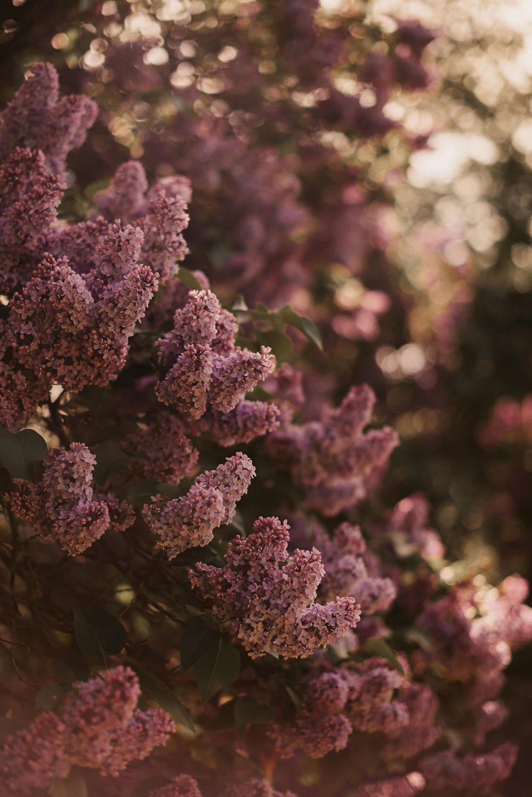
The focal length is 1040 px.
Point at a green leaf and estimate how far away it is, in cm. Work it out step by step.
Position in the image: (216, 670)
Opposite edges: (201, 701), (231, 647)
Size in the image = √((231 − 201)² + (701 − 647)²) = 62 px
Real size ≈ 5.5 cm
Depth = focal length × real size / size in the image = 1040 × 5.5 / 62 = 92.3 cm
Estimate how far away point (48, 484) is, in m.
0.900
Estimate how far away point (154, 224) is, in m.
1.003
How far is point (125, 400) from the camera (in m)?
1.096
